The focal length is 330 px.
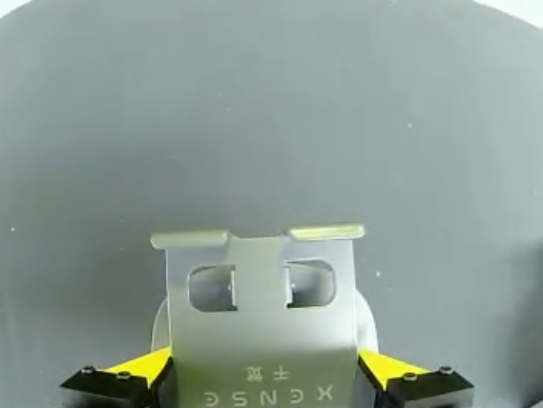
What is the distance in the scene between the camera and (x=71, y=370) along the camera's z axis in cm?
18.4

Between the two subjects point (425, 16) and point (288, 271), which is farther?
point (425, 16)

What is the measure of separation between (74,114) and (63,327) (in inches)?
6.30

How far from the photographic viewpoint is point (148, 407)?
0.070 m

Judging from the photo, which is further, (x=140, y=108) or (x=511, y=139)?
(x=511, y=139)

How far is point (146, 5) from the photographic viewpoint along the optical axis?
23.1cm

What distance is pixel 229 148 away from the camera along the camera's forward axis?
0.718ft

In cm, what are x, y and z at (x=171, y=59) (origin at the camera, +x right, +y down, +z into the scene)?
(-7.6, -11.3, 22.5)

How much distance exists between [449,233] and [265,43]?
0.674 ft

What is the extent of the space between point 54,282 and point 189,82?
17.7 centimetres

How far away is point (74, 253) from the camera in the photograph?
0.198 metres

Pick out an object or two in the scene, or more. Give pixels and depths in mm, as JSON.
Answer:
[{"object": "silver metal phone stand", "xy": [263, 334], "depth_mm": 95}]

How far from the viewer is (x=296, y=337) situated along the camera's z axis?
9.5cm

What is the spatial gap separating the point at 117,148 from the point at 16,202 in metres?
0.098

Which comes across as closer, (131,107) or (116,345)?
(116,345)

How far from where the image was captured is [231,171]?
21.7 centimetres

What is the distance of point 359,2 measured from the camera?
250 millimetres

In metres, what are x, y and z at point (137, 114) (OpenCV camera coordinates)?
(-0.097, -0.066, 0.217)
